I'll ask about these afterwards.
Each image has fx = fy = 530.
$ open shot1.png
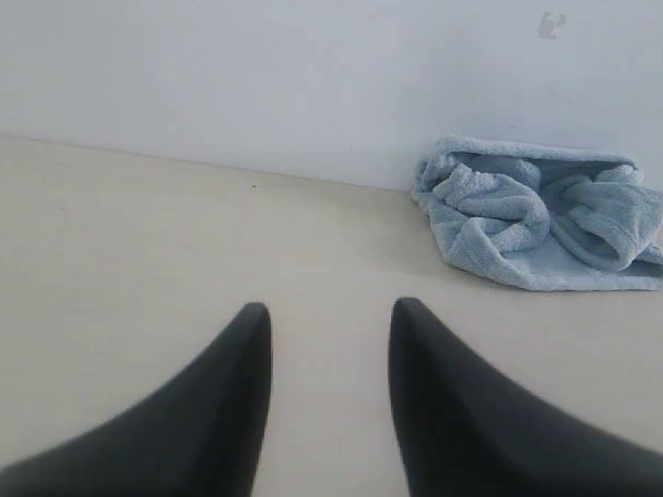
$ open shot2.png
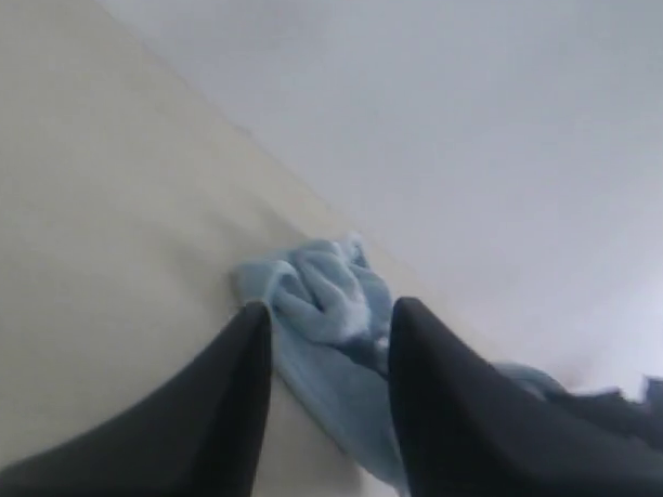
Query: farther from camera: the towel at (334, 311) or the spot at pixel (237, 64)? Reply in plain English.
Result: Of the pair the towel at (334, 311) and the spot at pixel (237, 64), the one farther out is the spot at pixel (237, 64).
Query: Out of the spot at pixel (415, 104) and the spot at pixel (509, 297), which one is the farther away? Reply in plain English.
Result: From the camera's viewpoint, the farther of the spot at pixel (415, 104) and the spot at pixel (509, 297) is the spot at pixel (509, 297).
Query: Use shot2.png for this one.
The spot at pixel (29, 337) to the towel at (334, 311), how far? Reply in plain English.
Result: The distance separating the spot at pixel (29, 337) and the towel at (334, 311) is roughly 0.292 meters.
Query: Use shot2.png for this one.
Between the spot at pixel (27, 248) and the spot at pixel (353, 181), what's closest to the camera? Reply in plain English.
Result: Looking at the spot at pixel (27, 248) and the spot at pixel (353, 181), what sits nearer the lens is the spot at pixel (27, 248).
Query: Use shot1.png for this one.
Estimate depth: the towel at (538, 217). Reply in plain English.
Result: Relative to the camera, the towel at (538, 217) sits at a depth of 0.526 meters.
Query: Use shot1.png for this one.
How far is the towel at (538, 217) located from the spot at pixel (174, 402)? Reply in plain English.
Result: Straight-line distance, the towel at (538, 217) to the spot at pixel (174, 402): 0.506 meters.
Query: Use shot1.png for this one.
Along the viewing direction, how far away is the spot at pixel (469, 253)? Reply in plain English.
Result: The camera sees the spot at pixel (469, 253) at a depth of 0.522 meters.
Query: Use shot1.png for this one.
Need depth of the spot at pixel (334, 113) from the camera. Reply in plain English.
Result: The spot at pixel (334, 113) lies at roughly 0.650 meters from the camera.
